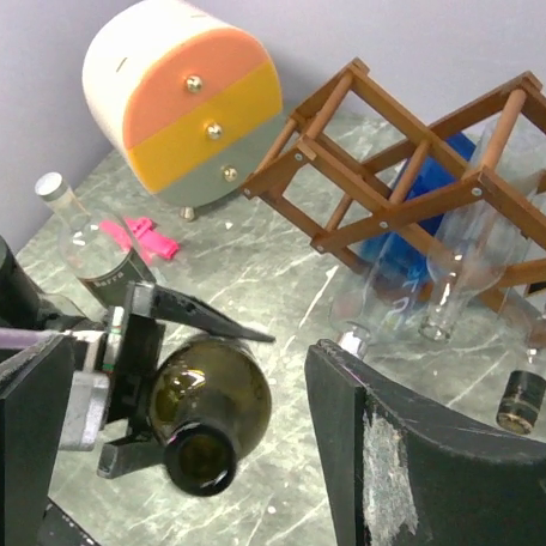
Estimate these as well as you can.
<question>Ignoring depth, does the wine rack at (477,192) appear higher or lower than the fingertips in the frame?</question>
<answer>higher</answer>
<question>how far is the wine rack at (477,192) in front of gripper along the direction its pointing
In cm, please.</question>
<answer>23.2</answer>
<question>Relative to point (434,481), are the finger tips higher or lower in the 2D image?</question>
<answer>higher</answer>
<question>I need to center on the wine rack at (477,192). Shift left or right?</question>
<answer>right</answer>
